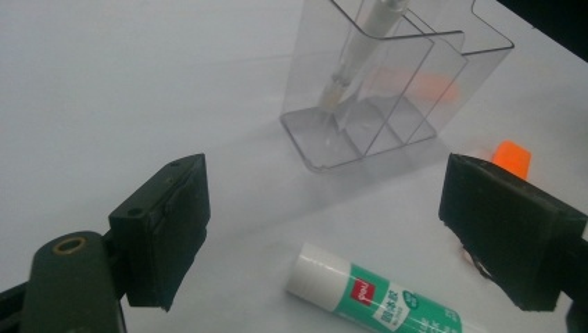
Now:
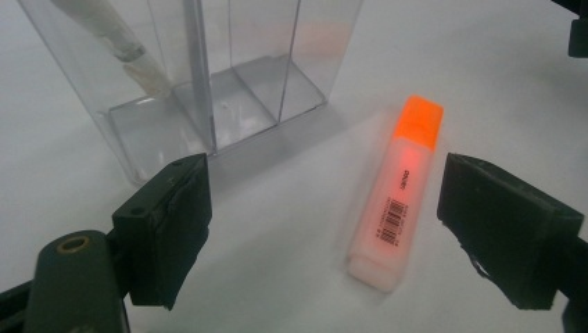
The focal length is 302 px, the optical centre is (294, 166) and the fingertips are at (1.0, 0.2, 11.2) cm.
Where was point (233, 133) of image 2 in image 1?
[372, 147]
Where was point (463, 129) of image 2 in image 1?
[543, 173]
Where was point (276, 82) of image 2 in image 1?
[404, 116]
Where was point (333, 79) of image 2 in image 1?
[446, 120]
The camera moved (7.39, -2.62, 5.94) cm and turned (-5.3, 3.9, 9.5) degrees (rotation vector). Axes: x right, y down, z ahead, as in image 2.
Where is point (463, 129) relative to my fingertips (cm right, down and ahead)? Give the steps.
In image 1: (543, 173)
Lens distortion: small
With the camera's turn undone = (543, 173) rotated by (5.3, -3.9, -9.5) degrees = (508, 108)
Disparity in x = 508 − 463 = 45 px
Pixels from centre = 508 − 294 = 214 px
Depth = (focal length × move right − pixels from centre × move ahead) ÷ disparity = (302 × 7.39 − 214 × 5.94) ÷ 45 = (2231.78 − 1271.16) ÷ 45 = 960.62 ÷ 45 = 21.3 cm
Right of the camera ≈ 12.1 cm
Down from the camera ≈ -2.6 cm
Offset = (right, down, depth) − fingertips = (12.1, -2.6, 21.3) − (1.0, 0.2, 11.2) = (11.1, -2.8, 10.1) cm
If I closed now, would that point be between the fingertips? no
